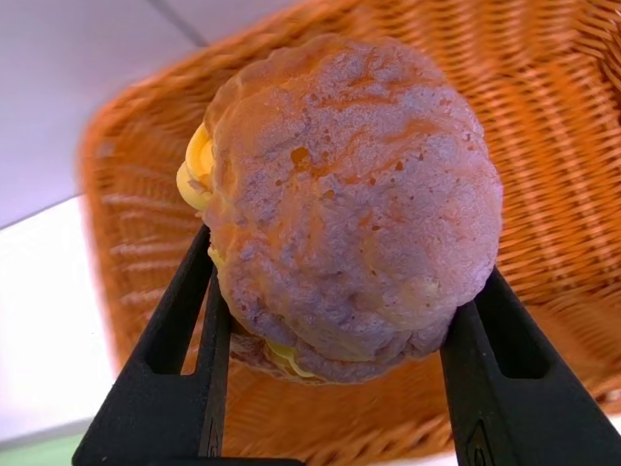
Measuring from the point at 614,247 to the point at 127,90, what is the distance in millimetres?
251

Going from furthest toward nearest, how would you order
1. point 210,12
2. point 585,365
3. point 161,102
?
point 161,102 > point 210,12 > point 585,365

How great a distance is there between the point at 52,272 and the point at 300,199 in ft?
1.066

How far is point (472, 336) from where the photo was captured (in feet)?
0.303

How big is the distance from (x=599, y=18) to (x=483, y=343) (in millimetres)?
210

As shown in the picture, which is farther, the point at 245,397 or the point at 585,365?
the point at 245,397

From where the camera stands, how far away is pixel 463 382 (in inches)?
3.75

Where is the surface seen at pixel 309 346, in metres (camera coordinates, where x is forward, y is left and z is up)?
(0.096, 0.000, -0.023)

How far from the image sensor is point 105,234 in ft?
0.779

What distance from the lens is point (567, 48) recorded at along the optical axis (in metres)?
0.250

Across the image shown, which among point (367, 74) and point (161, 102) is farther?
point (161, 102)

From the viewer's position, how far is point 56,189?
0.326m

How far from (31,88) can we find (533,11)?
23.4cm

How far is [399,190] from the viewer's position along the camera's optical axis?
0.289 ft

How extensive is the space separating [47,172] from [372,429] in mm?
250

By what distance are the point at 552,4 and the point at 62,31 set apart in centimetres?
21.2

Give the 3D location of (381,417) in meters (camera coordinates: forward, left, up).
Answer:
(0.203, -0.030, -0.078)

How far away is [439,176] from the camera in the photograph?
0.090 meters

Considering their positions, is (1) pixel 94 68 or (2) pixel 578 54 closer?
(1) pixel 94 68

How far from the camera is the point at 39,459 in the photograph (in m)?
0.331

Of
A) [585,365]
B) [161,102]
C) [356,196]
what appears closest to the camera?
[356,196]

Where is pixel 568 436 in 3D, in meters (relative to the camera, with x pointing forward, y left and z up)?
(0.074, -0.039, -0.031)

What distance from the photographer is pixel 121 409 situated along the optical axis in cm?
7.7
